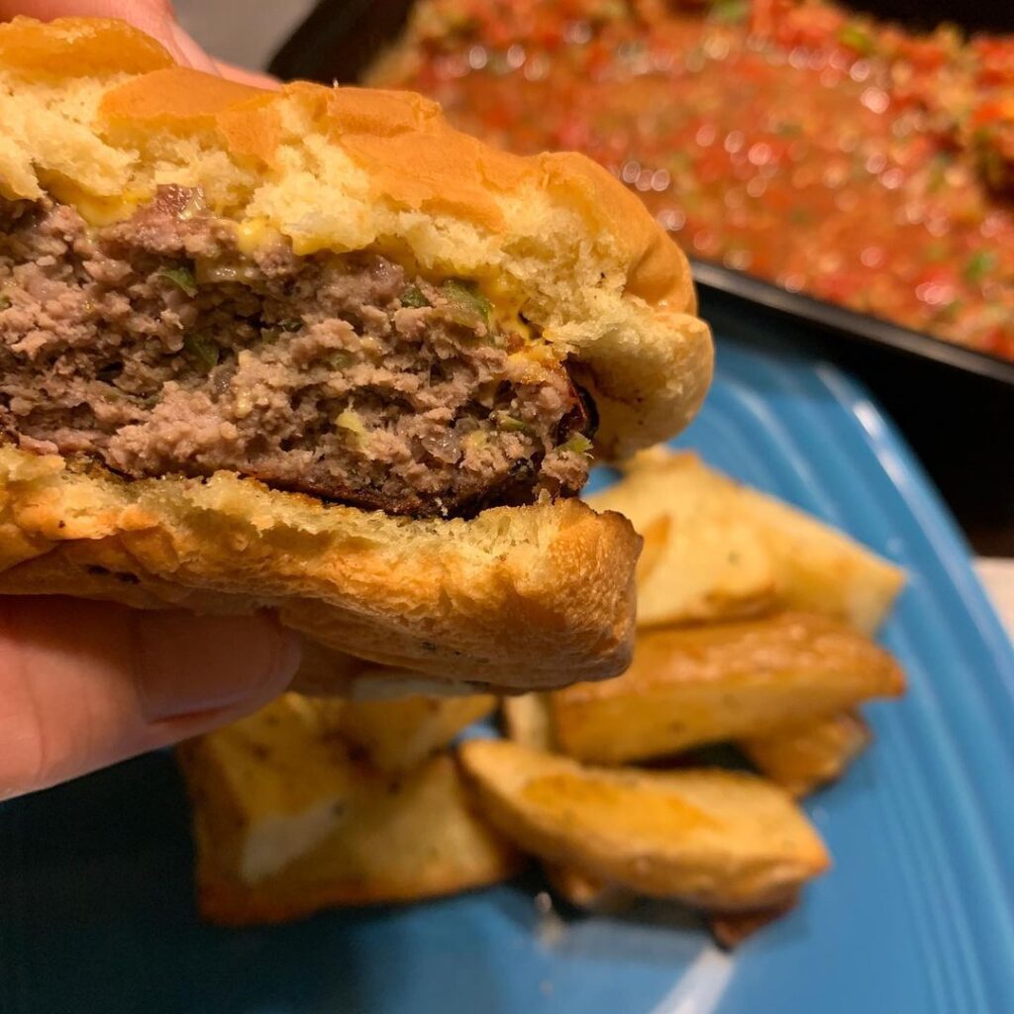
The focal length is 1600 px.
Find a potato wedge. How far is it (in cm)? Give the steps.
Position in the image: (650, 825)
Edges: (464, 769), (827, 867)
Span in the image = √((827 − 464)² + (867 − 769)²) = 376 px
True span ≈ 6.3 cm
Depth = focal length × true span ÷ span in the image = 1600 × 6.3 ÷ 376 = 26.8 cm
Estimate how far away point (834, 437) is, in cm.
34.4
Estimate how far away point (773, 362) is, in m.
0.354
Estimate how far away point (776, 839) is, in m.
0.270
